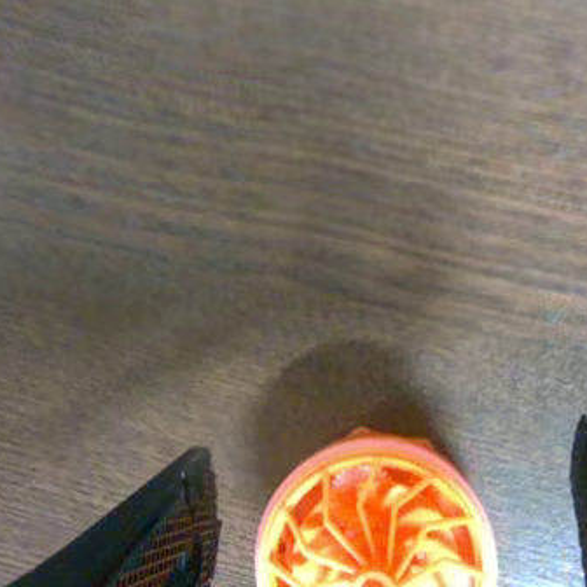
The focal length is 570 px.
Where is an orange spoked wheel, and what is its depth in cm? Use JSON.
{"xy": [376, 523], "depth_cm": 11.9}
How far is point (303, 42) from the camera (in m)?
0.153
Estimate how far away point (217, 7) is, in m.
0.155
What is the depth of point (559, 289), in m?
0.146
